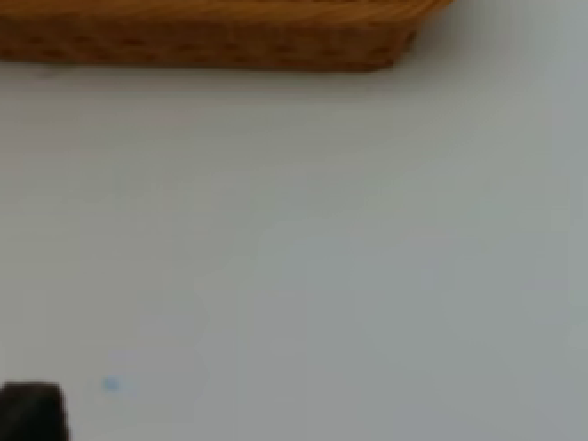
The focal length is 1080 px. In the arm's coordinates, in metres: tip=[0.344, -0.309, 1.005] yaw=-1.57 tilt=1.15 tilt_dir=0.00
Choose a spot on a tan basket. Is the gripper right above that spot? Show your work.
Tan basket: at (208, 22)
Where the gripper would land: below the picture
Gap right in the picture ~ -0.093 m
Gap up in the picture ~ 0.331 m
Picture right, in the arm's axes = (cos(yaw), sin(yaw)) = (cos(-1.57), sin(-1.57)) = (0.001, -1.000)
Picture up, in the arm's axes = (-sin(yaw), cos(yaw)) = (1.000, 0.001)
Move = gap right * picture right + gap up * picture up = -0.093 * (0.001, -1.000) + 0.331 * (1.000, 0.001) = (0.331, 0.093) m
Target = tip + move = (0.344, -0.309) + (0.331, 0.093) = (0.675, -0.216) m
Length of the move = sqrt(0.331**2 + 0.093**2) = 0.344 m
Lined up (within 0.02 m)? 0.344 >= 0.02, so no
